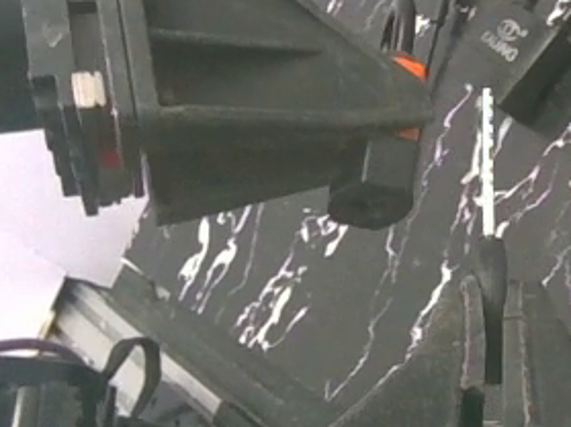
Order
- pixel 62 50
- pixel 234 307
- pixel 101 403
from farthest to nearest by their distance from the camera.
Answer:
1. pixel 234 307
2. pixel 101 403
3. pixel 62 50

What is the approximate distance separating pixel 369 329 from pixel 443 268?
57 millimetres

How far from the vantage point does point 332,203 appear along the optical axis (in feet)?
0.882

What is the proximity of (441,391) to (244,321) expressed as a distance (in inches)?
19.30

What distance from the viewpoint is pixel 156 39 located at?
0.739 ft

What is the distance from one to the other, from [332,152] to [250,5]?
6.1 centimetres

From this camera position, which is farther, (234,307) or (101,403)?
(234,307)

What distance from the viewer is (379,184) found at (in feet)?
0.817

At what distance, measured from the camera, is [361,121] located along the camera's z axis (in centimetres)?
24.4

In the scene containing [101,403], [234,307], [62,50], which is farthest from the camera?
[234,307]

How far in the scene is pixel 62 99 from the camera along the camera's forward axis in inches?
8.68

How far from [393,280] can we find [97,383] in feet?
0.514

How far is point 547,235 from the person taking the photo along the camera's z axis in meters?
0.394

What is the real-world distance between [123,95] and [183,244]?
1.554 feet

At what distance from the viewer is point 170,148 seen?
0.757 ft

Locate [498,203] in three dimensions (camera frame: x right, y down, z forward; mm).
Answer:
(104, -5, 428)

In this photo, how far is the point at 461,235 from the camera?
44.2cm

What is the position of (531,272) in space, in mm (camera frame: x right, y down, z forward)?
(111, 28, 394)

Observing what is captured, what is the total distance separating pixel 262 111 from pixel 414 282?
24.5cm

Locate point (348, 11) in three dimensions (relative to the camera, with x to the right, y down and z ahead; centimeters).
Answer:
(4.5, -13.9, 61.7)

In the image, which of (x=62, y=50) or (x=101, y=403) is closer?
(x=62, y=50)

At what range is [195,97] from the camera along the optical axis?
0.236 m
